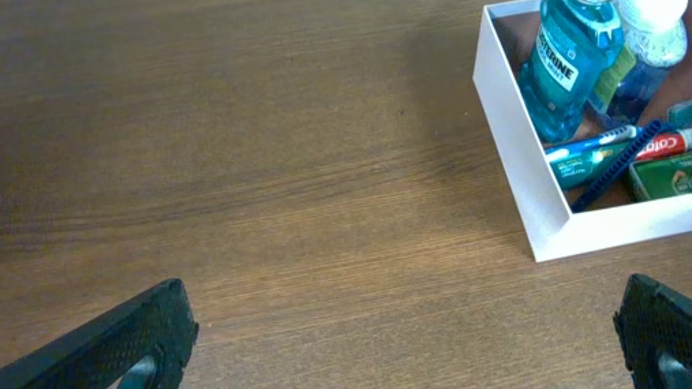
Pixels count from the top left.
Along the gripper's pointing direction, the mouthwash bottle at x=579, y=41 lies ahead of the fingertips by 0.23 metres.
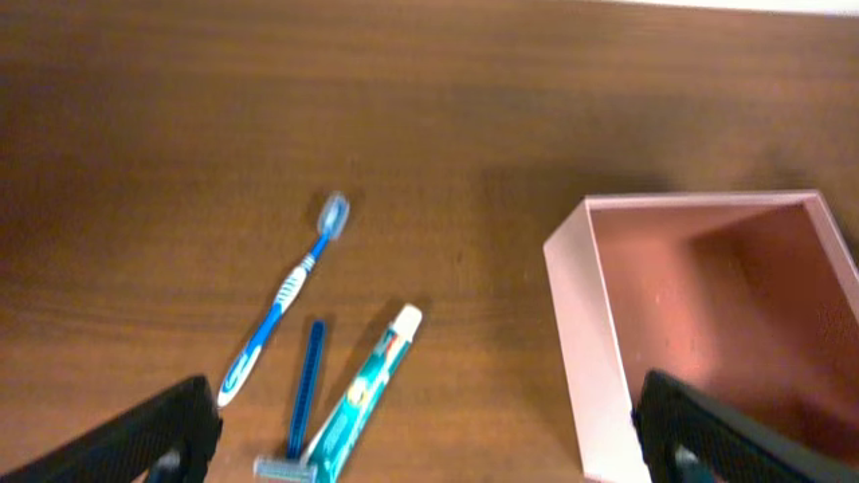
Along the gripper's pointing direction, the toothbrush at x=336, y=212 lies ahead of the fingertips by 0.27 metres.
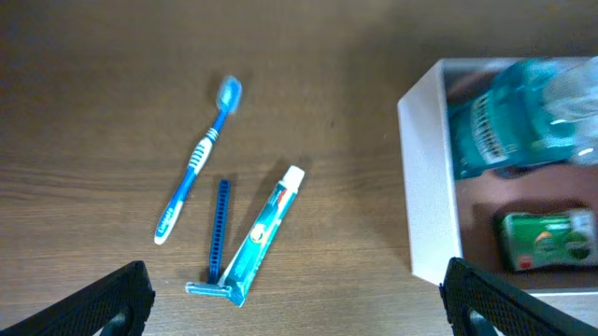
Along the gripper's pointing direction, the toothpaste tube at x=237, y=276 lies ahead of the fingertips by 0.15 metres.
